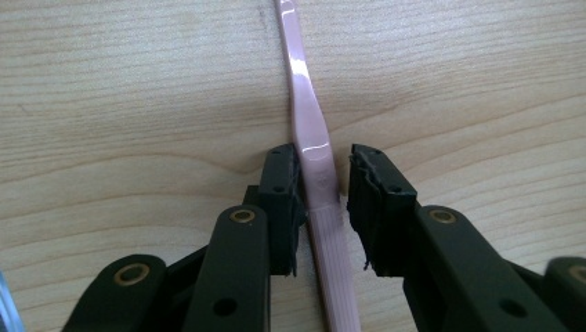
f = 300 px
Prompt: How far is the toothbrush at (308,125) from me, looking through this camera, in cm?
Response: 9.9 centimeters.

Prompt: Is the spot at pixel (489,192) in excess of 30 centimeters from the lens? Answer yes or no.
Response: No.

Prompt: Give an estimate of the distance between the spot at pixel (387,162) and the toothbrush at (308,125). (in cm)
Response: 2.9 centimeters.

